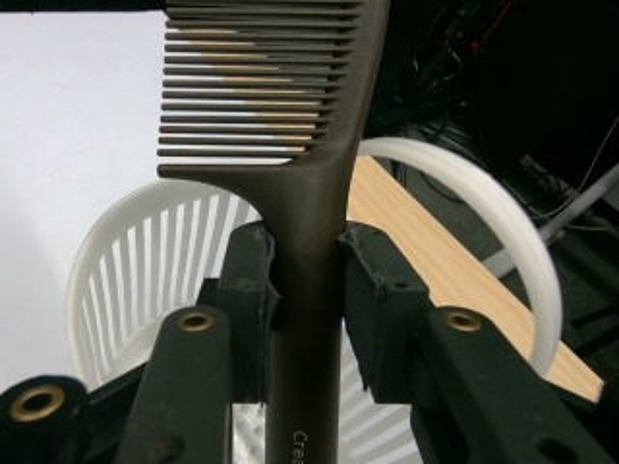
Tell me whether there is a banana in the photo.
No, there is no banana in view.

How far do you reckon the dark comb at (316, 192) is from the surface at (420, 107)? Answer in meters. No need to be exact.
1.7 meters.

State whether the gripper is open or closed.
Closed around an object

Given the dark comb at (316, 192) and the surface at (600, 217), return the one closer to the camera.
The dark comb at (316, 192).

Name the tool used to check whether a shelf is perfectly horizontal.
A spirit level

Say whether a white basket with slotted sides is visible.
Yes, a white basket with slotted sides is visible.

